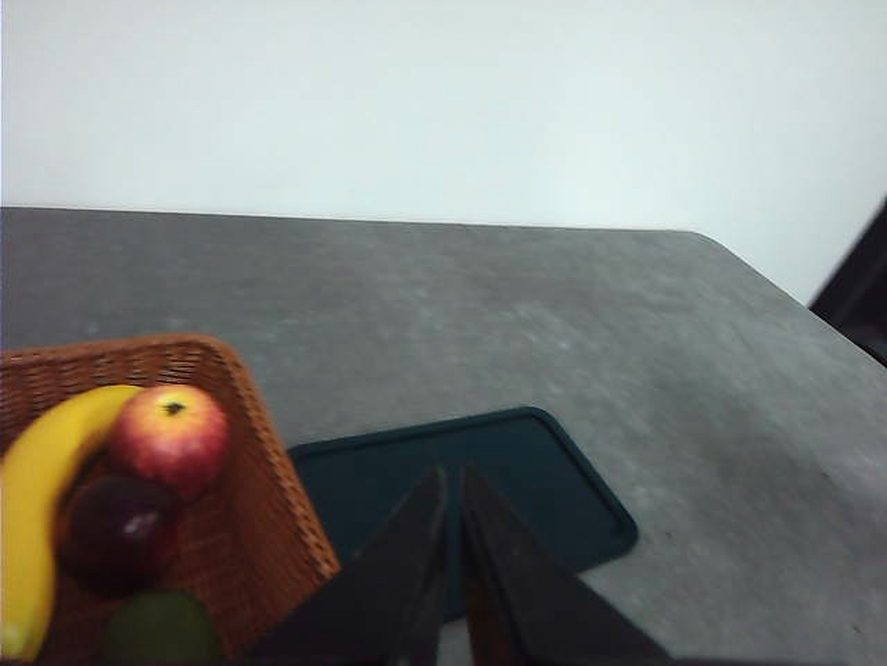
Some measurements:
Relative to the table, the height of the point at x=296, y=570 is 4.9 cm.
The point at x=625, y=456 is 0.0 cm above the table.
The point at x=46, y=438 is 5.5 cm above the table.
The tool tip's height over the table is 29.3 cm.
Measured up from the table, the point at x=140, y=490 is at 7.4 cm.
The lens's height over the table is 38.3 cm.
